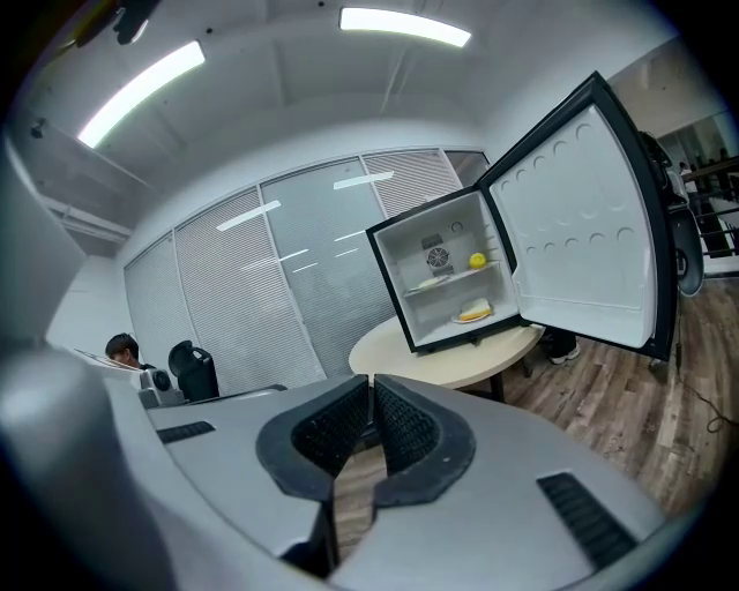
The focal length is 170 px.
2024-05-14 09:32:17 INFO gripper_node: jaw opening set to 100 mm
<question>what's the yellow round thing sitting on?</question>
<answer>The upper shelf inside the mini fridge</answer>
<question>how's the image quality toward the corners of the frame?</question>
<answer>The corners go dark from heavy fisheye vignetting.</answer>
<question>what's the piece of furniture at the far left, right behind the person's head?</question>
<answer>A black office chair</answer>
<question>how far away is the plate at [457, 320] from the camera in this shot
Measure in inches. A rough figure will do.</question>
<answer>Estimated at 23 in.</answer>
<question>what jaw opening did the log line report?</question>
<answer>The log reports a jaw opening of 100 mm.</answer>
